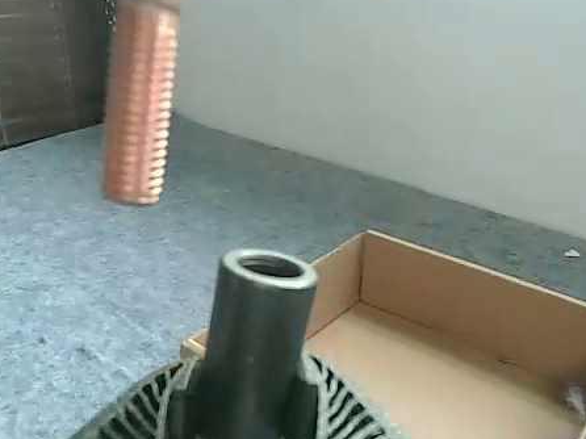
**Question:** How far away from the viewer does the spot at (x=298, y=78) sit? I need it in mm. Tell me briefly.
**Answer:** The spot at (x=298, y=78) is at a depth of 601 millimetres.

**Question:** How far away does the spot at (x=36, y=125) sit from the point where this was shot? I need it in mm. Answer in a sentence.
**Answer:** The spot at (x=36, y=125) lies at roughly 686 millimetres from the camera.

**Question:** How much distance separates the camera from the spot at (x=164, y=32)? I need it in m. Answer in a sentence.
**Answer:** In this image, the depth of the spot at (x=164, y=32) is roughly 0.089 metres.

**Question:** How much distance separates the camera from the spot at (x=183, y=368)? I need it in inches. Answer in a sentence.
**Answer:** Looking through the camera, the spot at (x=183, y=368) is about 4.6 inches away.

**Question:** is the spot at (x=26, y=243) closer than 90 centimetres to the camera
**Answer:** Yes

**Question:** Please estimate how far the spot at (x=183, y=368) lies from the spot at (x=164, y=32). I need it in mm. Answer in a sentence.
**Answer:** The actual distance between the spot at (x=183, y=368) and the spot at (x=164, y=32) is close to 63 millimetres.

